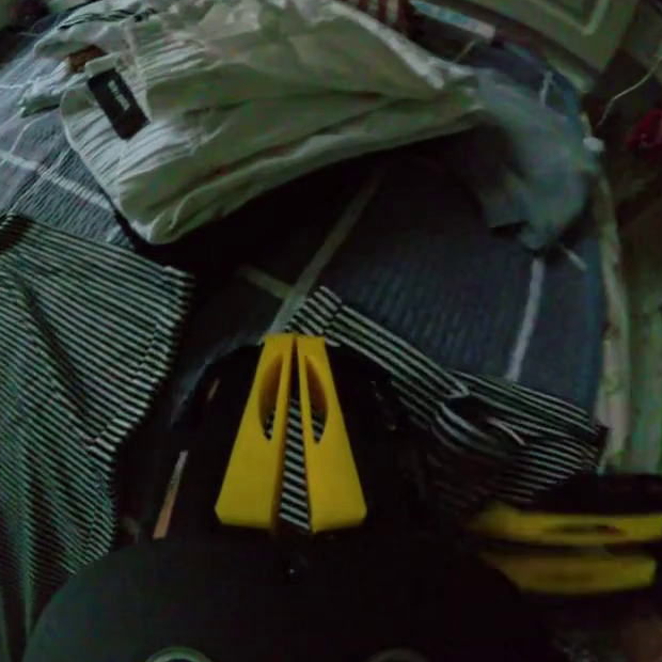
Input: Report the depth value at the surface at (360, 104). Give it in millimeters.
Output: Roughly 277mm from the viewpoint.
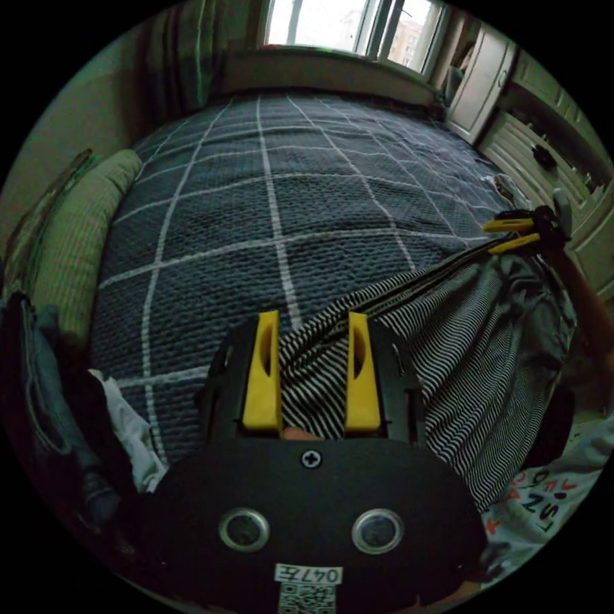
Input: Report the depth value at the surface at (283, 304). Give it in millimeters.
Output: Roughly 334mm from the viewpoint.
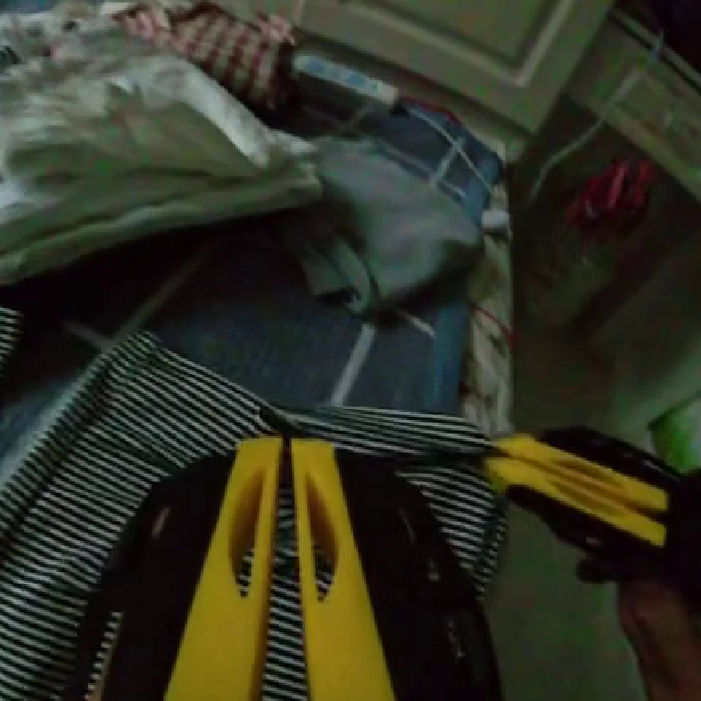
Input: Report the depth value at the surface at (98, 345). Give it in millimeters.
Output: Roughly 454mm from the viewpoint.
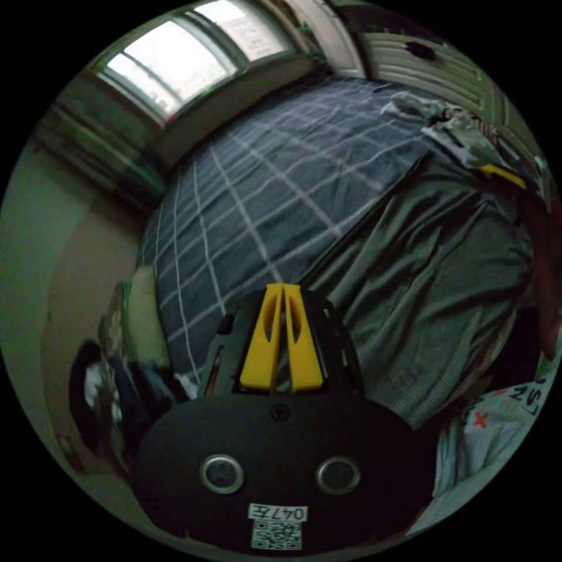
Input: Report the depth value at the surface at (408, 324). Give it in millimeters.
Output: Roughly 393mm from the viewpoint.
